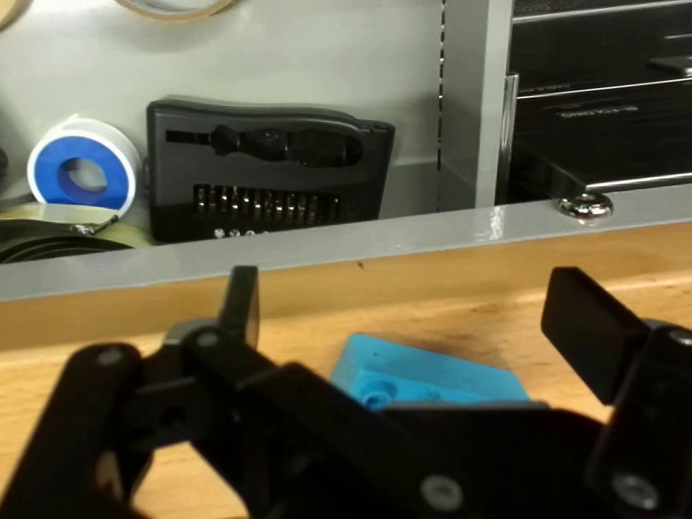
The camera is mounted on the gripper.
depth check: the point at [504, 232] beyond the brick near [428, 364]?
yes

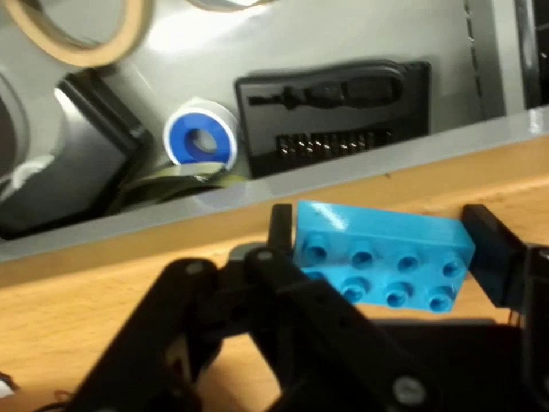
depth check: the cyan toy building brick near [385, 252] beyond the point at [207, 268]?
yes

